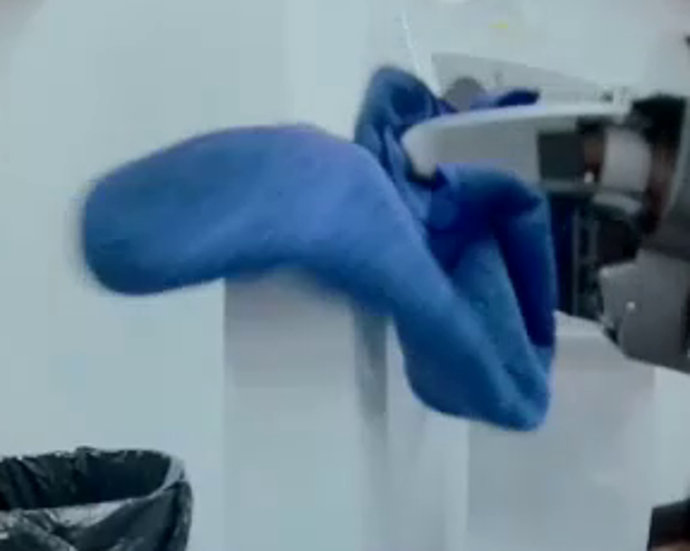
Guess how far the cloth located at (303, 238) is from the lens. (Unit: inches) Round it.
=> 3in.
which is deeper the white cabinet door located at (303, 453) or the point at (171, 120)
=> The point at (171, 120).
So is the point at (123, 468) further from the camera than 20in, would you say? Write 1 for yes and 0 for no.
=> 0
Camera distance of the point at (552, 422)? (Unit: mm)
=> 370mm.
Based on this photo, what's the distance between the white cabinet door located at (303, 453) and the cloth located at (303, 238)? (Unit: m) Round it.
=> 0.05m.
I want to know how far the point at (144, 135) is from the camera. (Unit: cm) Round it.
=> 47cm.
